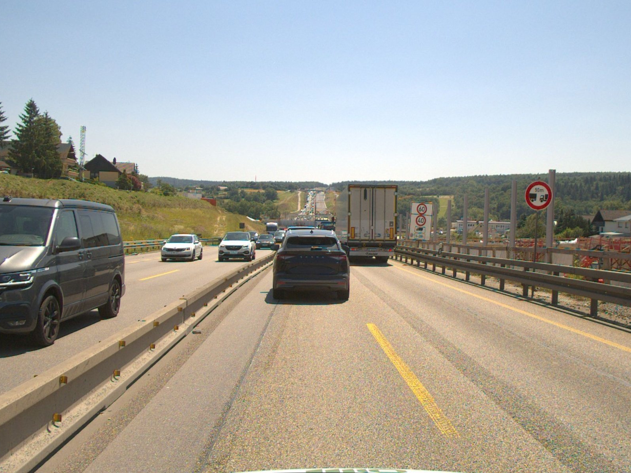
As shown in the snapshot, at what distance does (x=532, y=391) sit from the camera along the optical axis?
6.28m

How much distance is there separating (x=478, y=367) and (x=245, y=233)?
30771 millimetres

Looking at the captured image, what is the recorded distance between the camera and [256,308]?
43.0 ft

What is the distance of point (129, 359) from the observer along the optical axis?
21.5ft

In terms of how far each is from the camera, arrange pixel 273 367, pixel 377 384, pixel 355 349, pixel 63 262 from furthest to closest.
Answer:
1. pixel 63 262
2. pixel 355 349
3. pixel 273 367
4. pixel 377 384

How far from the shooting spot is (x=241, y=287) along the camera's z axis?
18097mm

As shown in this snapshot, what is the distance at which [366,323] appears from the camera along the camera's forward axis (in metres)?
11.0

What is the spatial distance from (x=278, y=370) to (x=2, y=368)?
3106 millimetres

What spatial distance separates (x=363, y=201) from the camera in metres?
32.9

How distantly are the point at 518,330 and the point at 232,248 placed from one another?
26669 millimetres

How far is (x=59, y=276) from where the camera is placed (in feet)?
29.5

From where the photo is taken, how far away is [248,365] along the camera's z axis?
291 inches

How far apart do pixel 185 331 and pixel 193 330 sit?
2.05 feet

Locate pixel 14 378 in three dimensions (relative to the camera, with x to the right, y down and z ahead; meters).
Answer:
(-3.14, 1.41, 6.66)

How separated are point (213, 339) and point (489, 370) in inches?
154

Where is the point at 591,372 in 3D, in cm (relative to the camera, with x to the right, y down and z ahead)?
(318, 149, 731)

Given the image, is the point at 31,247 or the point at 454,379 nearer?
the point at 454,379

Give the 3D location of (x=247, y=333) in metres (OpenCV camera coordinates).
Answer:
(-1.04, 1.42, 9.79)

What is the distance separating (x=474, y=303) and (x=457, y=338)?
16.7 feet

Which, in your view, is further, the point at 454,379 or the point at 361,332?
the point at 361,332

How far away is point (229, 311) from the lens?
41.5ft

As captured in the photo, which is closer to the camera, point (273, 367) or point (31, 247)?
point (273, 367)

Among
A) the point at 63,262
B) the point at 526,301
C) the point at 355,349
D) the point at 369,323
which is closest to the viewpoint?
the point at 355,349
